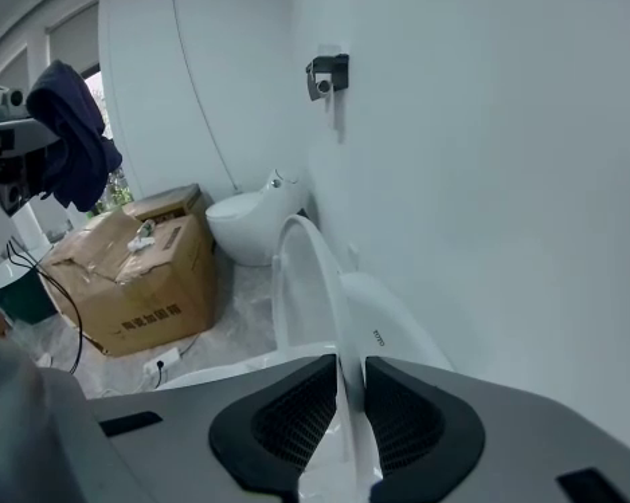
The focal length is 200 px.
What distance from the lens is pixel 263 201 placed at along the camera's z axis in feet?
3.829

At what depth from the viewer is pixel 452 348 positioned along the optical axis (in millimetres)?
339

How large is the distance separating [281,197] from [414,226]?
89.6 cm

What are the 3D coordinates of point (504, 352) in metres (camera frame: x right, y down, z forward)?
(0.291, 0.162, 0.211)

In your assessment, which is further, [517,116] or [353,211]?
[353,211]

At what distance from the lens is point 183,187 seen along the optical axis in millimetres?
1510

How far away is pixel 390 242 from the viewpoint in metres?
0.529

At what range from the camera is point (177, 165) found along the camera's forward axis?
1469 mm

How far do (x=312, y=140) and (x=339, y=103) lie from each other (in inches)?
19.16

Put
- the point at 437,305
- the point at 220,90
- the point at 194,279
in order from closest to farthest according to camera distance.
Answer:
the point at 437,305 < the point at 194,279 < the point at 220,90

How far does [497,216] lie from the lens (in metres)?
0.203

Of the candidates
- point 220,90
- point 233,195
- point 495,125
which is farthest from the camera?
point 233,195

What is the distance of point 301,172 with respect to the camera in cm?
159.3

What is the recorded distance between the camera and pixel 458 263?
11.55 inches

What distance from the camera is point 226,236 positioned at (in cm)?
127.8

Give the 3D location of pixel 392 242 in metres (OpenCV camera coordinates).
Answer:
(0.207, -0.026, 0.511)

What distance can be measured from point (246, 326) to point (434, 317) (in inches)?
37.28

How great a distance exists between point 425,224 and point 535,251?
0.220 meters

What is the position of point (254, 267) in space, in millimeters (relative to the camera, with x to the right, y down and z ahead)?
(-436, 114, 1457)

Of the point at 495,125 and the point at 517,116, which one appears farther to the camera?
the point at 495,125

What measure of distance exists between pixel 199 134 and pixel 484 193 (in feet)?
6.009

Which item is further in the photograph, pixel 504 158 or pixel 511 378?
pixel 511 378

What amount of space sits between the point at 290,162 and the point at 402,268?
56.38 inches
